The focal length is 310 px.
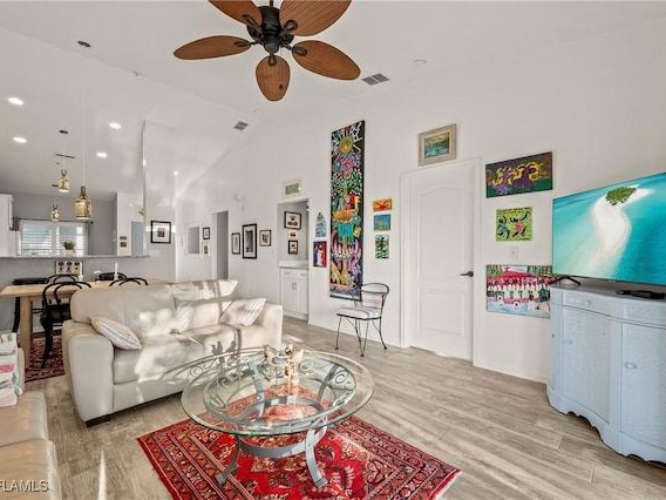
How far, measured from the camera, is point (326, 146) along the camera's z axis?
482 cm

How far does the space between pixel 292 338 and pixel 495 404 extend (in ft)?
8.49

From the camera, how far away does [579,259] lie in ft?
7.56

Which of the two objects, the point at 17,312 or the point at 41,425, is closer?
the point at 41,425

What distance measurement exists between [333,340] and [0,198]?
7.58 meters

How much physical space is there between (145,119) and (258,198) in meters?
2.15

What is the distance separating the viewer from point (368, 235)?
424cm

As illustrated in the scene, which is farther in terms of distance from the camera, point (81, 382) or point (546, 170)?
point (546, 170)

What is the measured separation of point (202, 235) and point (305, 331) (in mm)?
5047

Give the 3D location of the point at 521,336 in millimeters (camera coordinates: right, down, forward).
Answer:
(1815, 830, 2960)

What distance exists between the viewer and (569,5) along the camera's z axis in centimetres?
236

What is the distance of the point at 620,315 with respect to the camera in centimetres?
180

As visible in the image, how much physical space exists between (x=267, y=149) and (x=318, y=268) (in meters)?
2.56

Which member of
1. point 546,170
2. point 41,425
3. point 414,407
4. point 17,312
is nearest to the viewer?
point 41,425

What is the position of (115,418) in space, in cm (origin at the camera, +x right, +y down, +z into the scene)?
(-155, 121, 229)

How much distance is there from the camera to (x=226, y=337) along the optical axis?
9.46 feet

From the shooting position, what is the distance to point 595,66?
258cm

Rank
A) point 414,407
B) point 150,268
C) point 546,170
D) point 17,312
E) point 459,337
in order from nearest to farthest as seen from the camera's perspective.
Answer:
point 414,407
point 546,170
point 459,337
point 17,312
point 150,268

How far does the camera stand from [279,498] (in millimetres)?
1491

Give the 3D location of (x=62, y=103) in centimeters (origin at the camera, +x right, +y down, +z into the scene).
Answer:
(-370, -200, 442)

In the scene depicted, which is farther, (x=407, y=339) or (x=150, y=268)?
(x=150, y=268)

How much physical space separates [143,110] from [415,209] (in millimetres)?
4313

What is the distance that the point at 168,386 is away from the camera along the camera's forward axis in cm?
246
